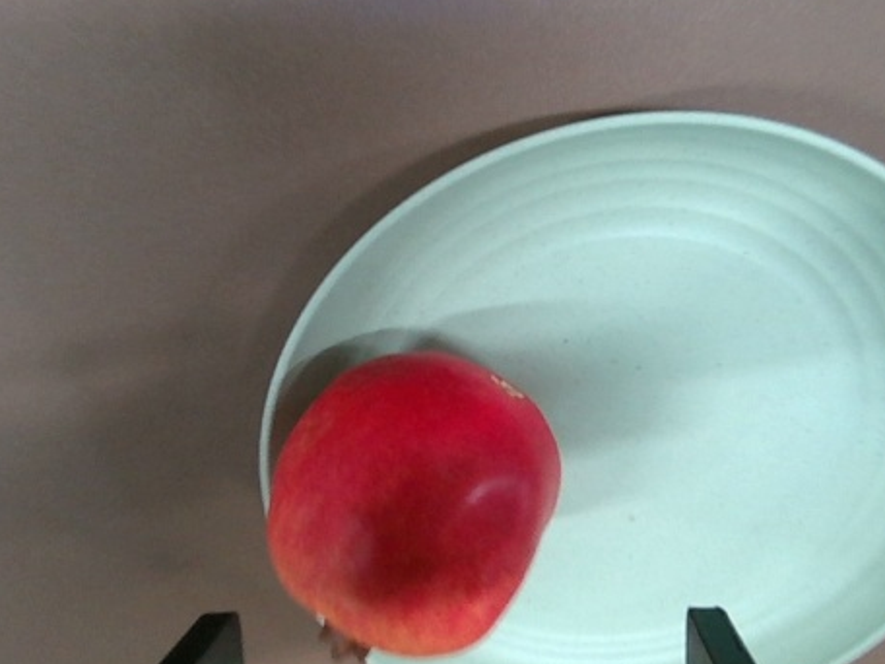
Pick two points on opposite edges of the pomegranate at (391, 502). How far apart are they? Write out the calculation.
True size ~ 6.9 cm
Edges: (280, 454), (529, 563)
Apparent size = sqrt((529 - 280)**2 + (563 - 454)**2) = 272 px
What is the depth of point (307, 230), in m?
0.21
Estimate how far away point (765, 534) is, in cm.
26.2
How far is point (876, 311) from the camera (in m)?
0.22
